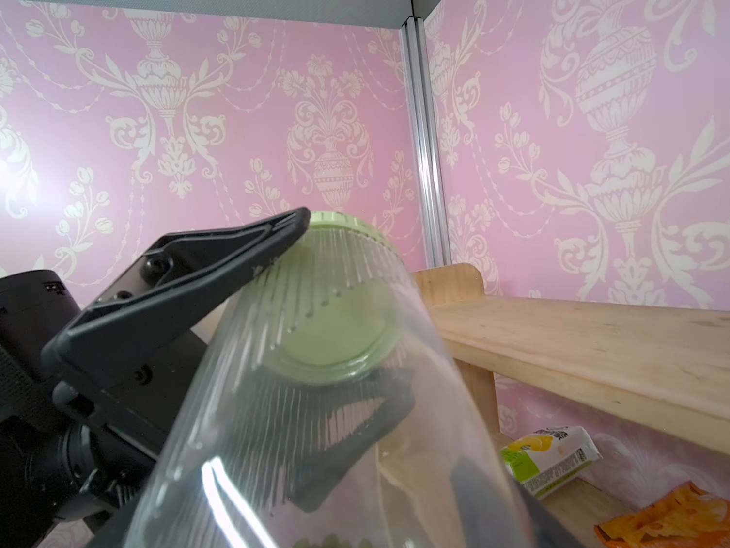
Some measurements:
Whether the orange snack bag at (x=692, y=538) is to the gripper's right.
Yes
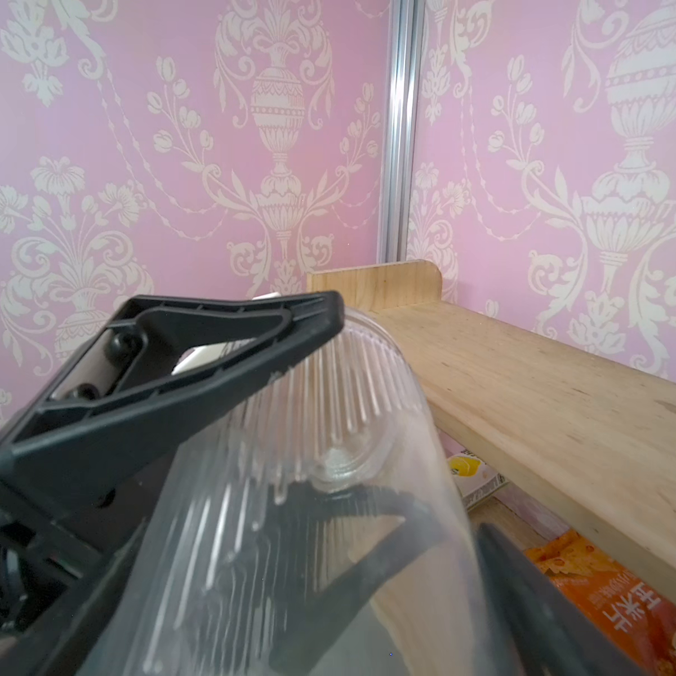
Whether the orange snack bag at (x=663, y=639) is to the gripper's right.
Yes
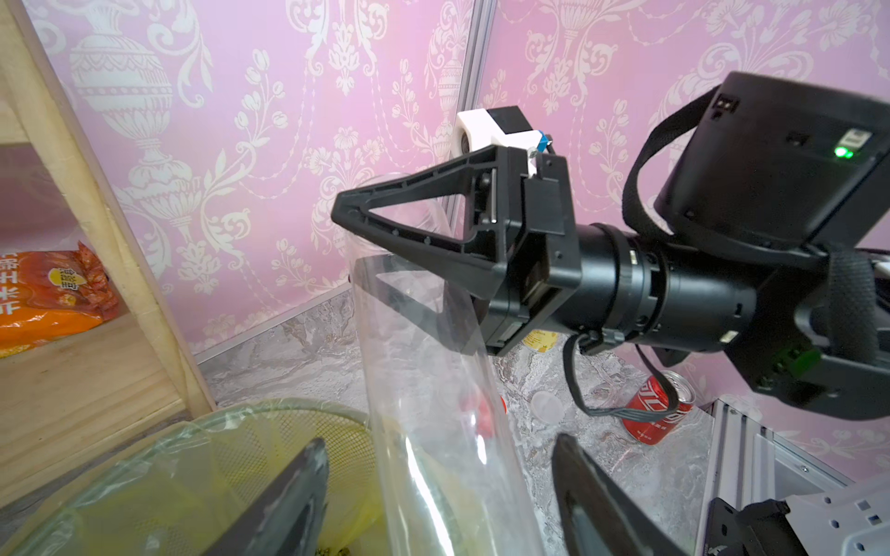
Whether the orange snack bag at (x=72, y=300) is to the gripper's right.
No
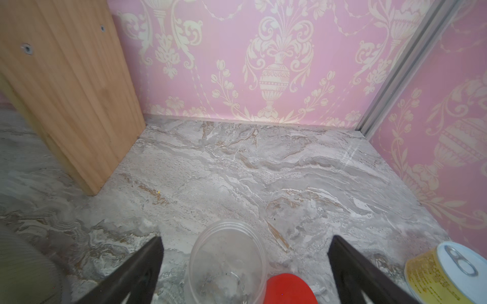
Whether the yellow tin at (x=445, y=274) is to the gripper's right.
Yes
